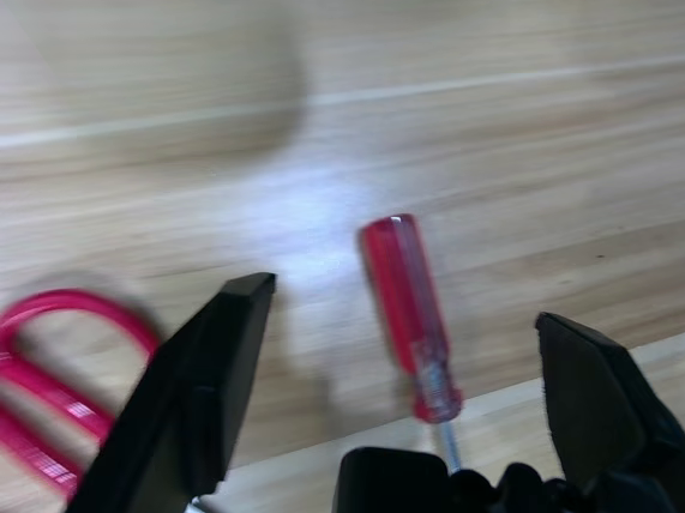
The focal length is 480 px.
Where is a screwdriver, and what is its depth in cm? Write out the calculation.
Pixel: (392, 247)
Endpoints: (394, 351), (446, 337)
Apparent size = √((446 - 394)² + (351 - 337)²) = 54 px
Physical size ≈ 2.2 cm
Distance from the camera = focal length × physical size / apparent size = 480 × 2.2 / 54 = 19.6 cm
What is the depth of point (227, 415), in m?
0.086
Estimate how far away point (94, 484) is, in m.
0.062
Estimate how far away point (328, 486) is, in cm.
19.1
